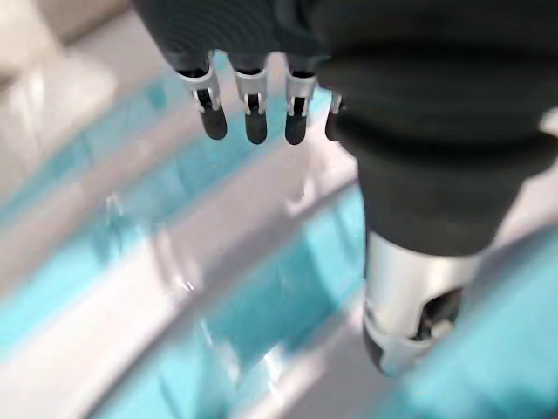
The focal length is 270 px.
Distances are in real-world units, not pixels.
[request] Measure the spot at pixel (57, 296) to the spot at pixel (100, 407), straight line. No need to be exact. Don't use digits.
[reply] Ten centimetres.
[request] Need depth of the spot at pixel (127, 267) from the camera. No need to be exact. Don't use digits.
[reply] Twenty-two centimetres.
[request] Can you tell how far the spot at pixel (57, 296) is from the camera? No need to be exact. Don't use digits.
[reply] Twenty-three centimetres.
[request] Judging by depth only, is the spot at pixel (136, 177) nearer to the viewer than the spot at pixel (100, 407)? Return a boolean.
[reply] False
